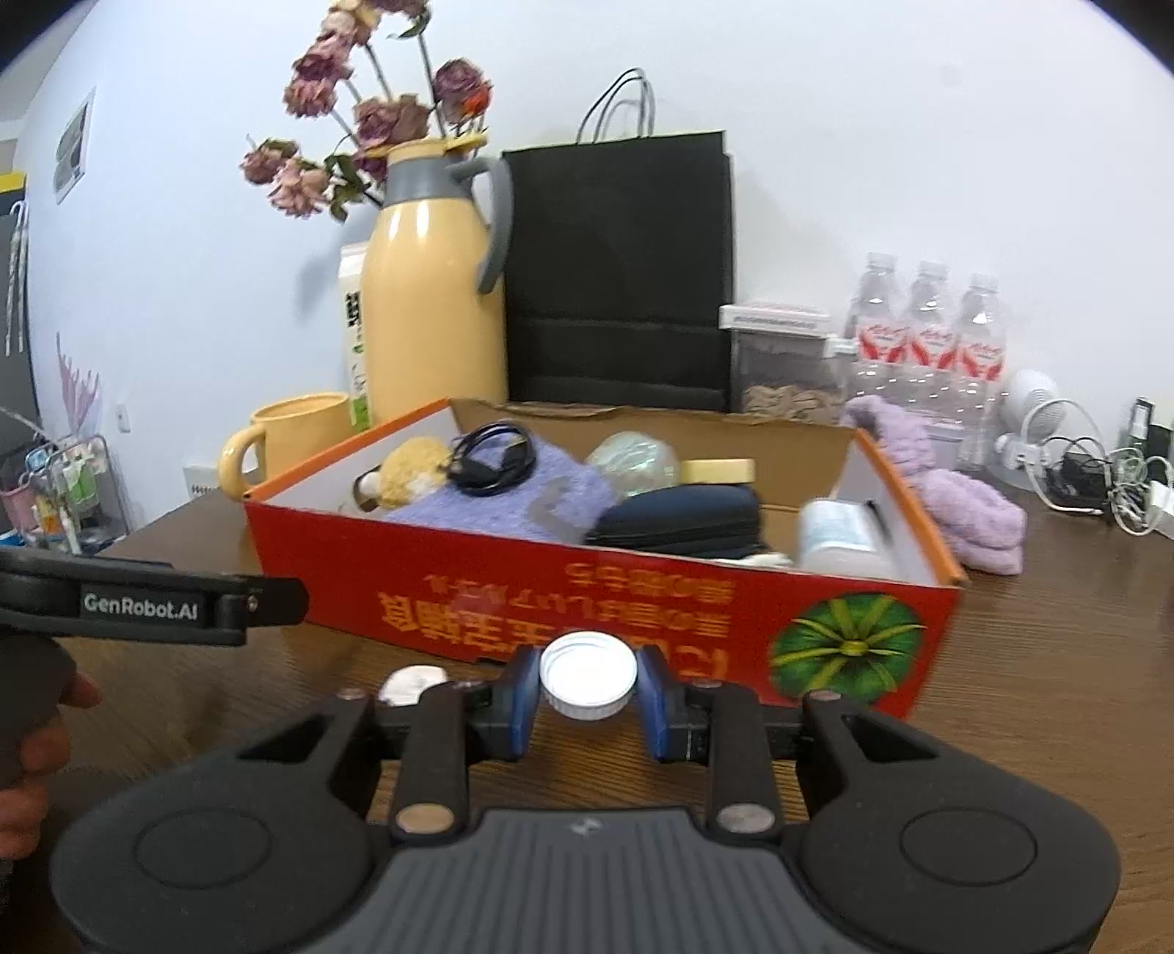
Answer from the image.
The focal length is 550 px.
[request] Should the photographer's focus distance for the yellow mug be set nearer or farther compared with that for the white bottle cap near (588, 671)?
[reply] farther
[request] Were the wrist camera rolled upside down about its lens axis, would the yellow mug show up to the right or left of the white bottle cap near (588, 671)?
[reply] right
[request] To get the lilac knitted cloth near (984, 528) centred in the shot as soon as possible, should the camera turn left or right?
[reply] right
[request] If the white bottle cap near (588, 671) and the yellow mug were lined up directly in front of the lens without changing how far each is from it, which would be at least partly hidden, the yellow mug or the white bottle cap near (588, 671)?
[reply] the yellow mug
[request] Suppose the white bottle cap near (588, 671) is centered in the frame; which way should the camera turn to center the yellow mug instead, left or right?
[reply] left
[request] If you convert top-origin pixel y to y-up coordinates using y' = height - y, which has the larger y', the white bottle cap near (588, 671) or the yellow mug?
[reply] the yellow mug
